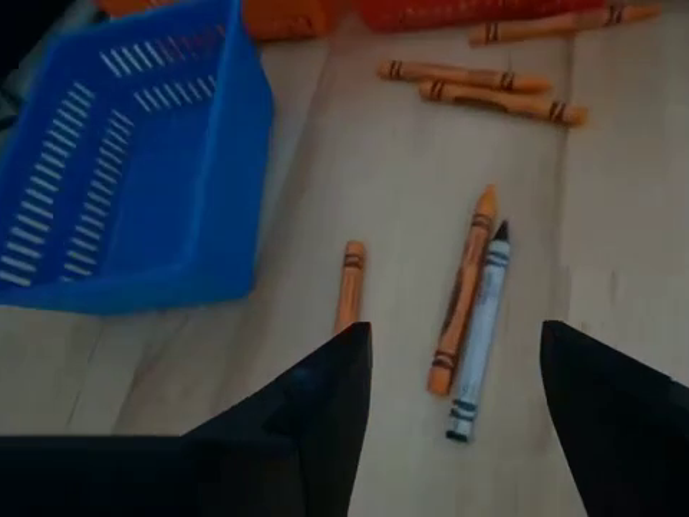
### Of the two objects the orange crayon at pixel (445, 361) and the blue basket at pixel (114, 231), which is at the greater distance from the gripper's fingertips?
The blue basket

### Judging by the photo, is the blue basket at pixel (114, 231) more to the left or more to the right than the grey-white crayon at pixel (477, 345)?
Left

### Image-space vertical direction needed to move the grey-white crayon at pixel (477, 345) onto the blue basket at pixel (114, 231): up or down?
Up

